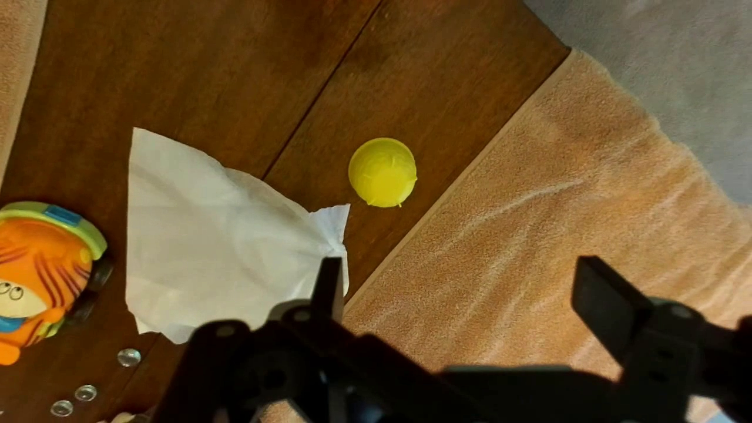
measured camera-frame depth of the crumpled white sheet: 363 mm.
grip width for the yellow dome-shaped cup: 58 mm.
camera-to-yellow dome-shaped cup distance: 346 mm.
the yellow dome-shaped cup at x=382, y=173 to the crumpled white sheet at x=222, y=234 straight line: 145 mm.
